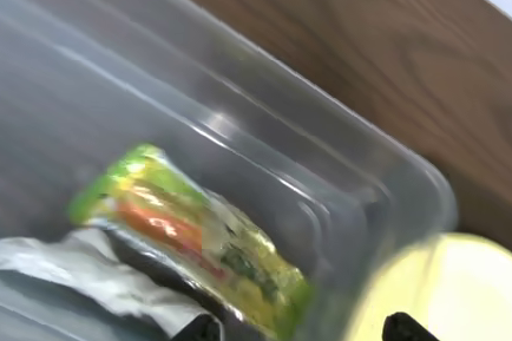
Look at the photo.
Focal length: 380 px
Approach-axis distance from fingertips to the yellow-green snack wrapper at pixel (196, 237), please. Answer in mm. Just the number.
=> 113
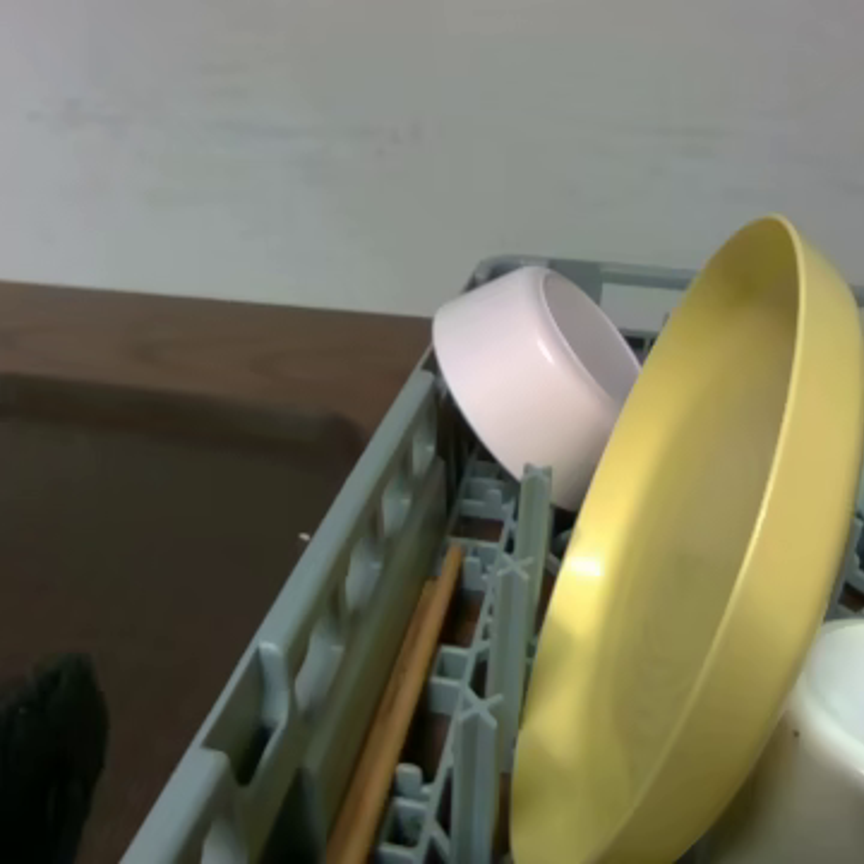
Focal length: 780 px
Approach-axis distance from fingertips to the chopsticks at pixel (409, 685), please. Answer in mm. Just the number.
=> 142
